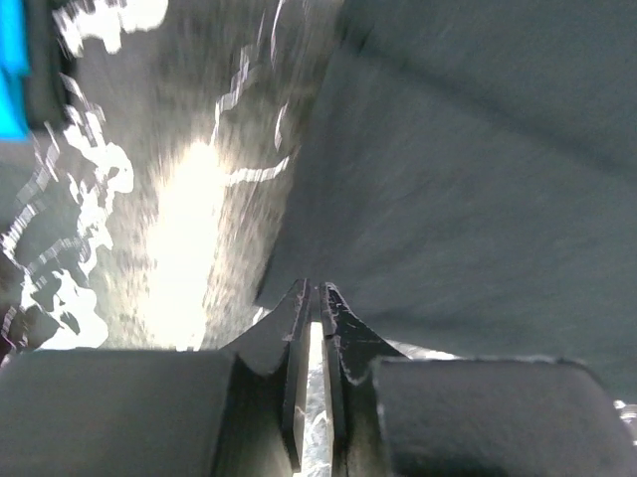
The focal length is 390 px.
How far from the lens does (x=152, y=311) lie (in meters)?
0.188

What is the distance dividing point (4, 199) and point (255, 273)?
0.114 m

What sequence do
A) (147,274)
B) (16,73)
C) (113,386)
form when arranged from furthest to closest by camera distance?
1. (147,274)
2. (16,73)
3. (113,386)

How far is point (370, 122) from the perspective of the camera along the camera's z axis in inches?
6.56

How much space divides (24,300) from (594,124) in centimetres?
27.6

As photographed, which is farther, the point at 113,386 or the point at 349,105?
the point at 349,105

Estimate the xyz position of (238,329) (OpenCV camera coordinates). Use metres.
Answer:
(-0.041, 0.044, 0.193)

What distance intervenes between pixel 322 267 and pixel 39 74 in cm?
14.0

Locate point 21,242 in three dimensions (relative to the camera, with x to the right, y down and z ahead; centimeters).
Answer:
(-13.6, 0.0, 17.4)

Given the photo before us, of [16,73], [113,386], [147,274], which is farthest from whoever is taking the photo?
[147,274]

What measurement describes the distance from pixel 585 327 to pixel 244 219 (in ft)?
0.609

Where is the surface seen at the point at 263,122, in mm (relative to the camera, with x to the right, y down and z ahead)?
(-24, -51, 164)

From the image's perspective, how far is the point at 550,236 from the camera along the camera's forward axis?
186mm

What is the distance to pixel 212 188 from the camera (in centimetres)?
17.2

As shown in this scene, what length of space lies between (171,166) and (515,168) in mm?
153

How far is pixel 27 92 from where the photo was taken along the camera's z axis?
148 millimetres

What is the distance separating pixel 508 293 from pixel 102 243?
0.197 m

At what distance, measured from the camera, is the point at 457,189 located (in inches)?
6.99

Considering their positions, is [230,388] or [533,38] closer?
[230,388]

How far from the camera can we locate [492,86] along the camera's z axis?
0.165 m

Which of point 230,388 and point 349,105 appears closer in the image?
point 230,388

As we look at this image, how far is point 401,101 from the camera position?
165 mm

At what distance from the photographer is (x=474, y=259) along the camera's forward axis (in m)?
0.189
